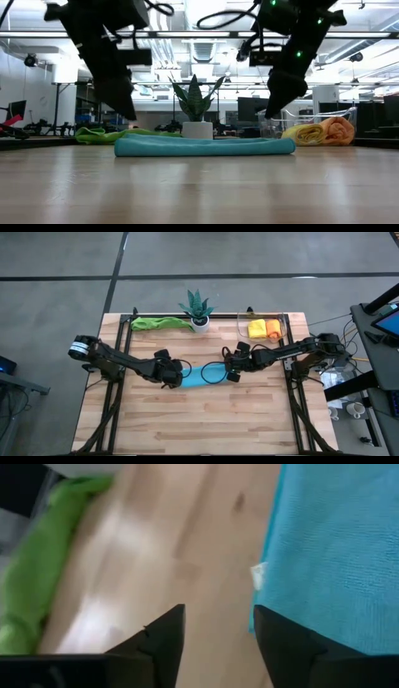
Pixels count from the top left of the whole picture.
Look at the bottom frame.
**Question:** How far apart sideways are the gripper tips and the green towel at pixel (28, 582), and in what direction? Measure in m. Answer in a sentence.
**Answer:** To be in line with the green towel at pixel (28, 582), the fingertips should slide 0.233 m left.

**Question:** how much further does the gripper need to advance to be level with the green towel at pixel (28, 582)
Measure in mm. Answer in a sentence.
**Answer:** Along the tool axis, the green towel at pixel (28, 582) sits beyond the tool tip by 142 mm.

